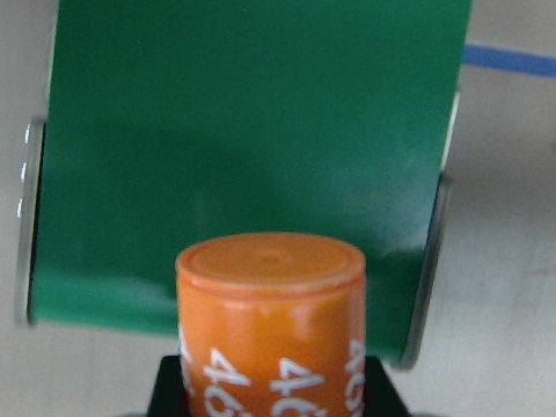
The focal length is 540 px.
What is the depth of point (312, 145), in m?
0.201
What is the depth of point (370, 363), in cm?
15.0
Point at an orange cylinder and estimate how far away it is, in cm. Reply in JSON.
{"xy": [272, 301], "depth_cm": 11.2}
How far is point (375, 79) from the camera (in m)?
0.198
